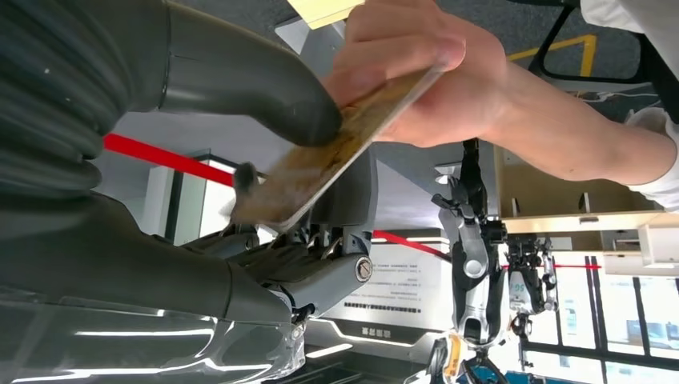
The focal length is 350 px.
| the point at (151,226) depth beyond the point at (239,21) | 6.6ft |
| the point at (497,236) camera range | 6.0ft |
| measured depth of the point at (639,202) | 6.6ft |
